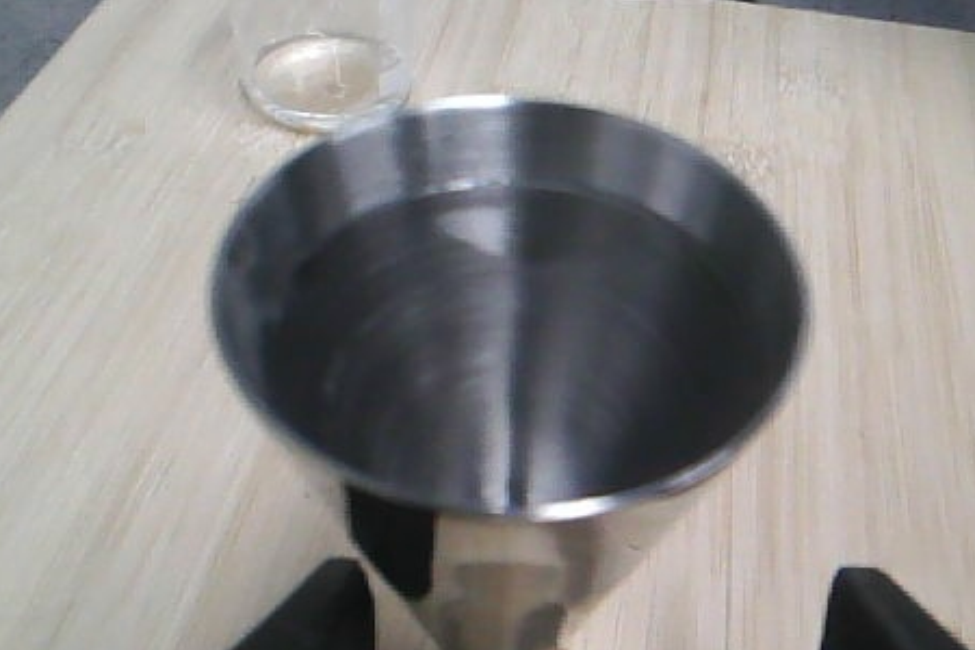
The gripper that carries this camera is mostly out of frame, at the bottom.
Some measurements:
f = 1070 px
Operator: Say whether the jigger at x=514, y=317 is less than 90 mm from the pincer tips.
Robot: yes
